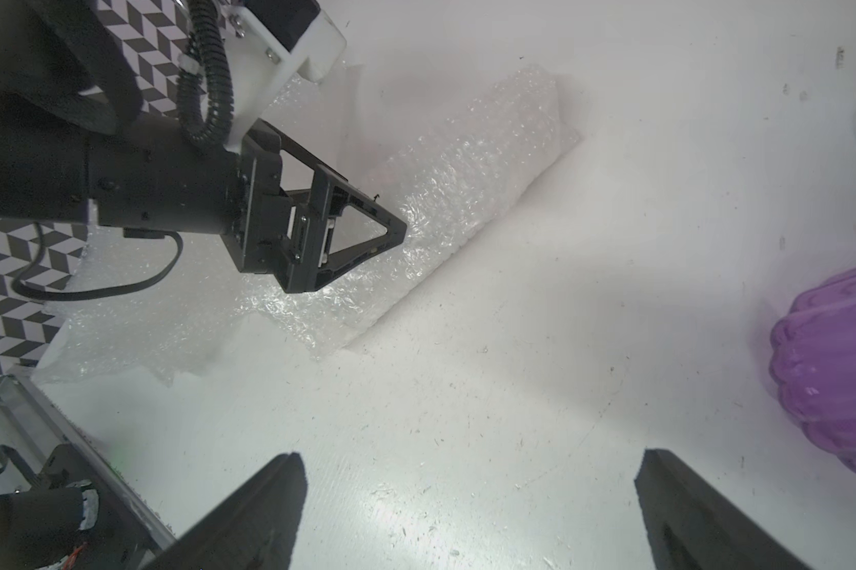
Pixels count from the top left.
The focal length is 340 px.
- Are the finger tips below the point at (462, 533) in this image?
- No.
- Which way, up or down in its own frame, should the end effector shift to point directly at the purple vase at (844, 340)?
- Down.
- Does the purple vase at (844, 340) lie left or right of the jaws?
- Right.
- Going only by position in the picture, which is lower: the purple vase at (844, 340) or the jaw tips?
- The jaw tips.
